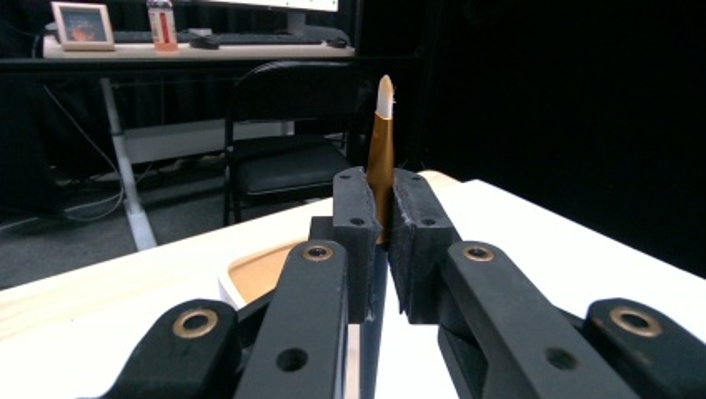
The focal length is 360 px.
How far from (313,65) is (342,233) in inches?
35.27

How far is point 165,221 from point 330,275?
172.7 cm

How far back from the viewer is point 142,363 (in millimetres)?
49

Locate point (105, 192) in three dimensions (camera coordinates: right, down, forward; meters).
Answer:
(-1.221, -0.037, 1.773)

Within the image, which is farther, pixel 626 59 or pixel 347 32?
pixel 347 32

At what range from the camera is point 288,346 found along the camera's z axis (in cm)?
5.1

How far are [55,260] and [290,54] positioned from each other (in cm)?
115.6

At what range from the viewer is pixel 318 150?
4.254ft

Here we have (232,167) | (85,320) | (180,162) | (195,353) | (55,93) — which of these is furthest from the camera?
(180,162)

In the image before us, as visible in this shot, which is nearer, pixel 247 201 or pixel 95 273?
pixel 95 273

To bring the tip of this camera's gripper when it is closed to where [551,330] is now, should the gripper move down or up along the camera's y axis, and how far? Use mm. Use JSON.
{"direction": "down", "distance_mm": 18}

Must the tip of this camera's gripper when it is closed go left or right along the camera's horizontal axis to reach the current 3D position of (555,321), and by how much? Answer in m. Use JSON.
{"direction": "right", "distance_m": 0.021}

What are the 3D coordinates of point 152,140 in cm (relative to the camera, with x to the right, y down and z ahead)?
(-84.3, -24.9, 151.3)

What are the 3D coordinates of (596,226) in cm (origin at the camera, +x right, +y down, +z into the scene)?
(69.8, 7.9, 102.5)

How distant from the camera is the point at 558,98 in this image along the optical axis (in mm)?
1042

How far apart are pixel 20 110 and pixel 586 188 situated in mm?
1822

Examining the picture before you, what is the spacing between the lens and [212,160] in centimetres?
211.9

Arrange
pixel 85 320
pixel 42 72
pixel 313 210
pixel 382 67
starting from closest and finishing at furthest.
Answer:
pixel 85 320 → pixel 313 210 → pixel 42 72 → pixel 382 67

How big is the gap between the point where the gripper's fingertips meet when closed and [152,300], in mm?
317

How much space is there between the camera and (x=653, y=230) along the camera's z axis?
912 mm

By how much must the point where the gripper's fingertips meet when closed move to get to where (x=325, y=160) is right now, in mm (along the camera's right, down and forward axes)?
(-101, -134, 1109)

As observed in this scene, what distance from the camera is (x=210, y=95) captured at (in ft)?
5.79

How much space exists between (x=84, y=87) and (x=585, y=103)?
6.250 ft

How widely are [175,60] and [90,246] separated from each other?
0.94 metres

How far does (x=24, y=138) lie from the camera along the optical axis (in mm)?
1262

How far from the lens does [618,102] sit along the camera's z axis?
91.9cm

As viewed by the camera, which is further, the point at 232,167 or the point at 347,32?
the point at 347,32
